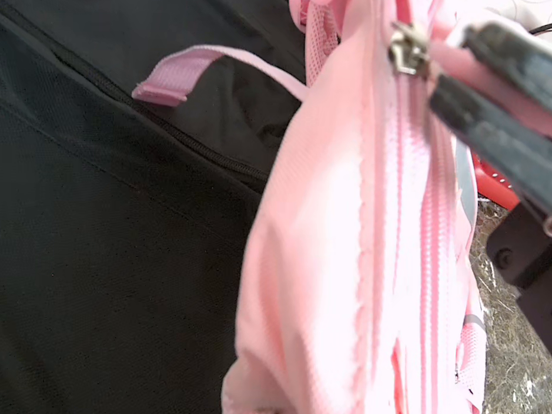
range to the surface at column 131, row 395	18.1 centimeters.
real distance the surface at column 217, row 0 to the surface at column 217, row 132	10.2 centimeters.
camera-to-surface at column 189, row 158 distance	23.5 centimeters.
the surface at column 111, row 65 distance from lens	23.3 centimeters.
